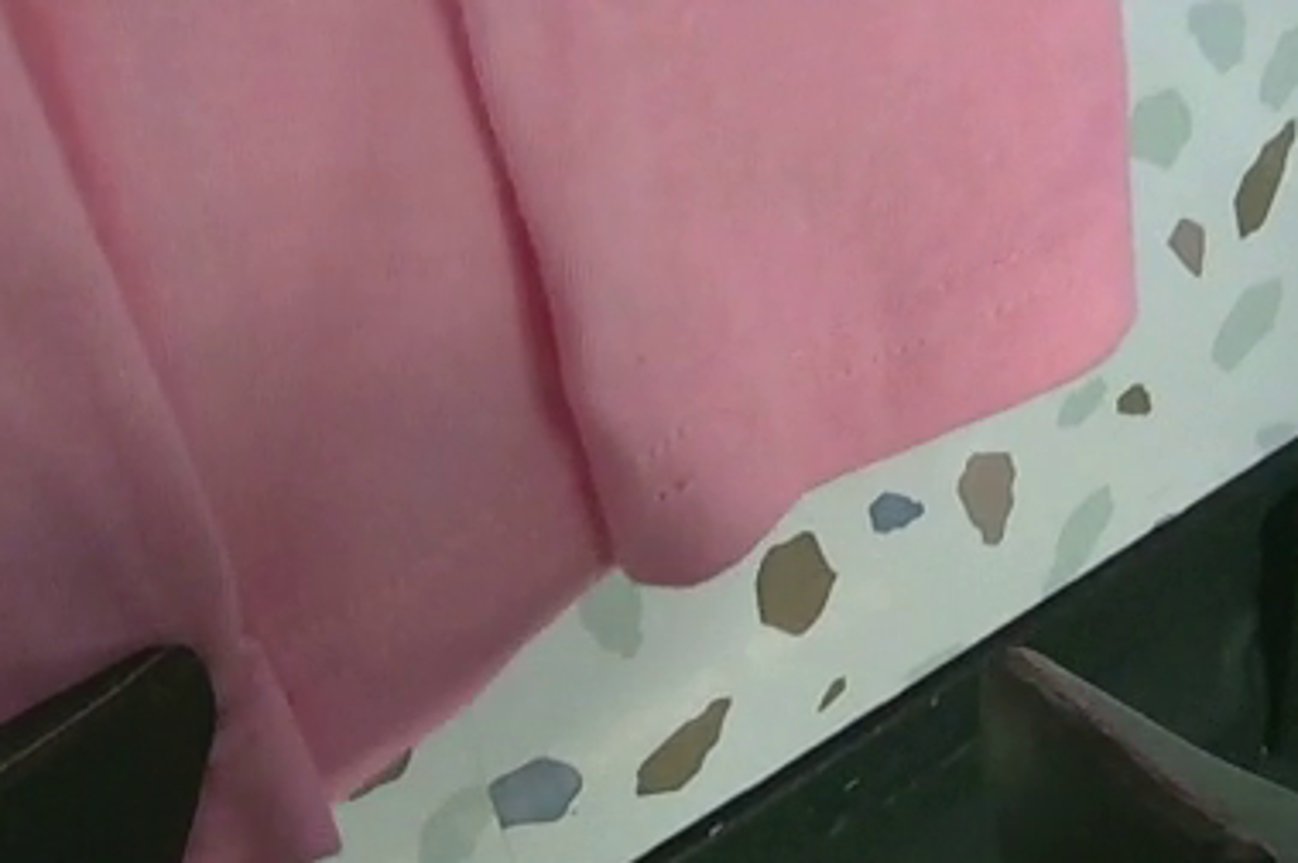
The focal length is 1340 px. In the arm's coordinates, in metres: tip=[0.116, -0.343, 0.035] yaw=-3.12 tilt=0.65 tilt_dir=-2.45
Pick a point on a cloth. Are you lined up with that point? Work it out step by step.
Cloth: pixel (268, 145)
Spot straight below the gripper: (490, 577)
Offset right in the picture ≈ -0.021 m
Offset up in the picture ≈ 0.056 m
Picture right, in the arm's axes = (cos(yaw), sin(yaw)) = (cos(-3.12), sin(-3.12)) = (-1.000, -0.022)
Picture up, in the arm's axes = (-sin(yaw), cos(yaw)) = (0.022, -1.000)
Move = offset right × picture right + offset up × picture up = -0.021 × (-1.000, -0.022) + 0.056 × (0.022, -1.000) = (0.022, -0.056) m
New position = tip + move = (0.116, -0.343) + (0.022, -0.056) = (0.138, -0.399) m
Length of the move = √(0.022² + (-0.056)²) = 0.060 m
Lined up (within 0.02 m)? 0.060 ≥ 0.02, so no
